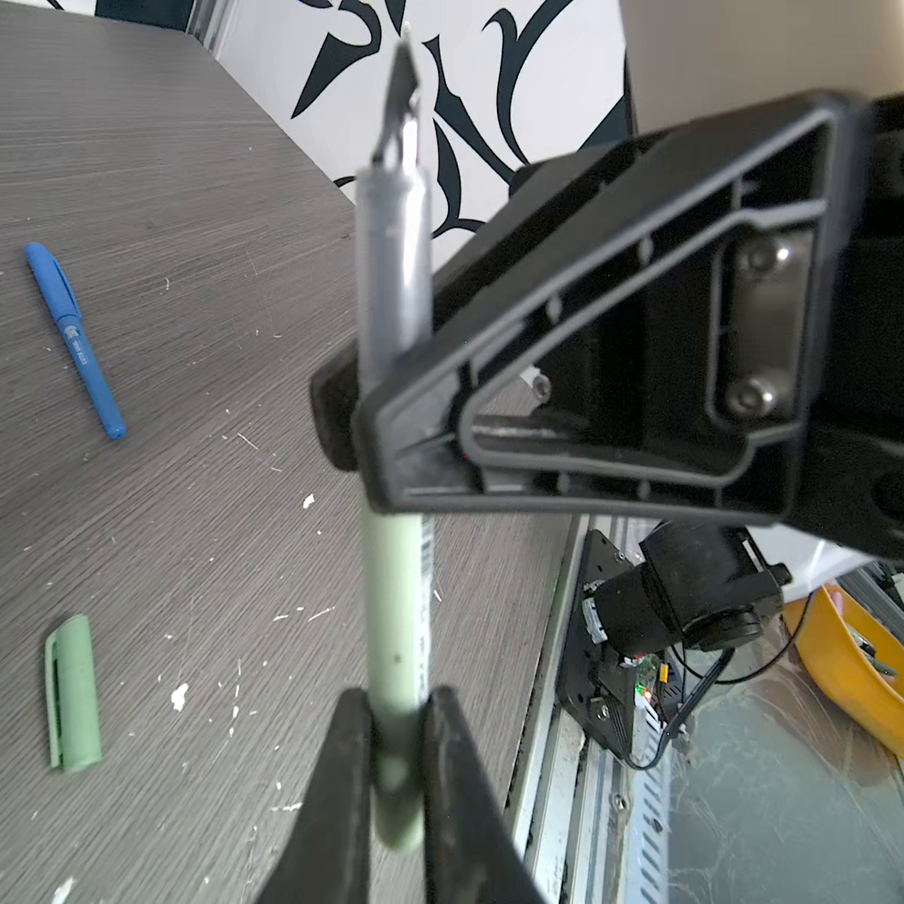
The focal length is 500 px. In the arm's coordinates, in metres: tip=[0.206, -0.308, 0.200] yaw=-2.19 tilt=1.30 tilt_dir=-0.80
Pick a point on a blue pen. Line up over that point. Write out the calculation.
Blue pen: pixel (46, 268)
Spot straight below the gripper: (144, 858)
Gap right in the picture ~ -0.153 m
Gap up in the picture ~ 0.263 m
Picture right, in the arm's axes = (cos(yaw), sin(yaw)) = (cos(-2.19), sin(-2.19)) = (-0.580, -0.814)
Picture up, in the arm's axes = (-sin(yaw), cos(yaw)) = (0.814, -0.580)
Move = gap right * picture right + gap up * picture up = -0.153 * (-0.580, -0.814) + 0.263 * (0.814, -0.580) = (0.303, -0.028) m
Target = tip + move = (0.206, -0.308) + (0.303, -0.028) = (0.509, -0.336) m
Distance to move = sqrt(0.303**2 + (-0.028)**2) = 0.304 m
Lined up to begin with (within 0.02 m)? 0.304 >= 0.02, so no
